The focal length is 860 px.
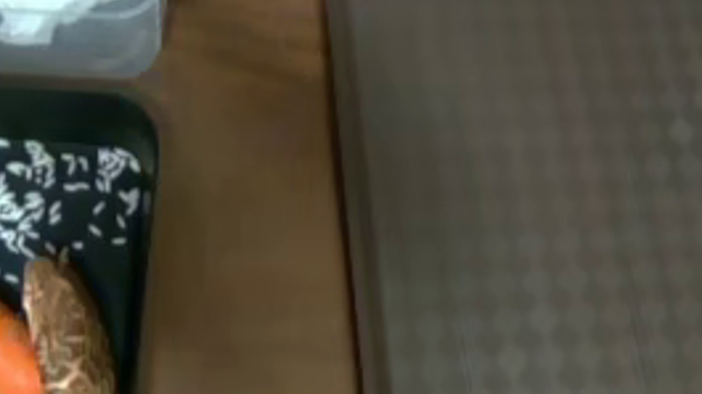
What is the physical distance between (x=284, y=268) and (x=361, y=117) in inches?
3.29

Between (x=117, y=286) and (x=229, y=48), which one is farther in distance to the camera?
(x=229, y=48)

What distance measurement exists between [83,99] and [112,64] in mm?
25

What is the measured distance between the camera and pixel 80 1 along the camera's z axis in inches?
13.10

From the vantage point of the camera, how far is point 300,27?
42.7cm

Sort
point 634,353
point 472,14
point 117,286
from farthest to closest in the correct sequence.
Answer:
point 472,14, point 634,353, point 117,286

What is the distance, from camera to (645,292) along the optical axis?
411 mm

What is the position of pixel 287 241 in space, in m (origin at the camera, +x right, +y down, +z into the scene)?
(-0.029, 0.020, 0.390)

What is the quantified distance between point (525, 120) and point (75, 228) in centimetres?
22.1

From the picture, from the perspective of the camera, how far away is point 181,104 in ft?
1.32

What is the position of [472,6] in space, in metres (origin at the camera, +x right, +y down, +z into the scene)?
(0.062, -0.098, 0.446)

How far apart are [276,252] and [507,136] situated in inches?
5.04

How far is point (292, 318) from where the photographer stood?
37.9cm

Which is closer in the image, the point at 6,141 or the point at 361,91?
the point at 6,141

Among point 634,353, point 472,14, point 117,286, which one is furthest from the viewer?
point 472,14

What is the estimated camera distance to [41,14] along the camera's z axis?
1.117 ft

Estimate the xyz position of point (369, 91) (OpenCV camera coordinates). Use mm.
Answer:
(8, -52, 420)

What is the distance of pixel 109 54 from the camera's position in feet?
1.24

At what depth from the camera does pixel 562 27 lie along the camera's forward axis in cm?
45.1

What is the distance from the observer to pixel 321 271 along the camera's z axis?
15.29 inches

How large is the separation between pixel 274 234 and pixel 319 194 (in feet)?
0.09

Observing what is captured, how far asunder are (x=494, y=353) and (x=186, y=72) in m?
0.19
